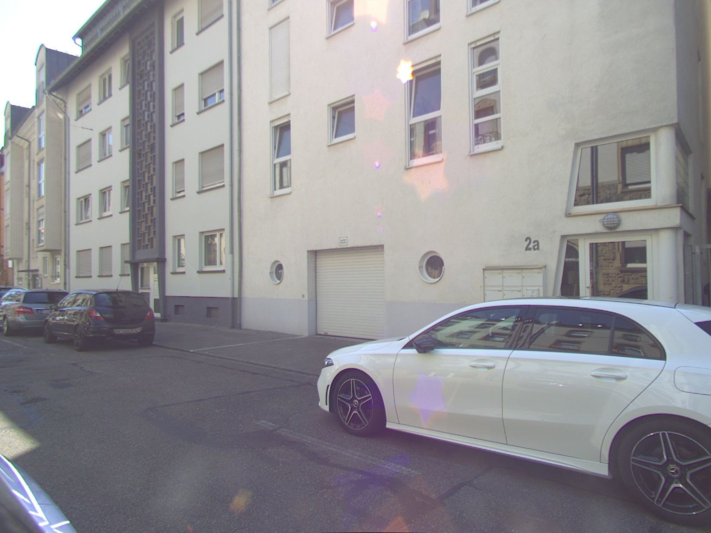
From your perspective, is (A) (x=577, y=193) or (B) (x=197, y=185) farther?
(B) (x=197, y=185)

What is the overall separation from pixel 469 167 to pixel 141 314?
344 inches

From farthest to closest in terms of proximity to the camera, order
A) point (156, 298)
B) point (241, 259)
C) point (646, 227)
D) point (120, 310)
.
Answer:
point (156, 298) > point (241, 259) > point (120, 310) > point (646, 227)

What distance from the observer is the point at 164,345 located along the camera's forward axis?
11.8 m

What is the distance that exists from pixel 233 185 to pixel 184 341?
5072mm

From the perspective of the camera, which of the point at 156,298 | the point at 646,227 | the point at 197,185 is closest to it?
the point at 646,227

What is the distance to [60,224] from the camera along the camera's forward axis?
2673 cm

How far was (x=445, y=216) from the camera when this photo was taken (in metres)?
9.16

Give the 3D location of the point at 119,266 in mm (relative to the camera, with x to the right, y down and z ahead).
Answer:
(-10734, -13, 20766)

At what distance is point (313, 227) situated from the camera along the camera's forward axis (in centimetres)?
1193

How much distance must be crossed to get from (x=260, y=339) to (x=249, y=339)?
0.95 feet

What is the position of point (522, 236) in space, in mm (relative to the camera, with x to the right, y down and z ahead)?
(3084, -547, 8053)

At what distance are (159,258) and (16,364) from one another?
8.98 m

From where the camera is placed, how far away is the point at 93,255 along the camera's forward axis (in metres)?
23.1

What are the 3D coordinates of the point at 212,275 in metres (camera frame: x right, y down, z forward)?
(-4.89, 0.30, 15.42)

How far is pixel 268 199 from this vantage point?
1333cm

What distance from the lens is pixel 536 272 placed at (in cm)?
774

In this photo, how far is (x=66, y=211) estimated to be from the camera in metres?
25.9

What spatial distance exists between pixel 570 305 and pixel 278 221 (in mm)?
10409

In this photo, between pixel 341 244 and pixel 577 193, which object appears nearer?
pixel 577 193

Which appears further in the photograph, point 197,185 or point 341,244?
point 197,185

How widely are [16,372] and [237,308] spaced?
673 centimetres

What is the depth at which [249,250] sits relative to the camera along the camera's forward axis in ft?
45.8
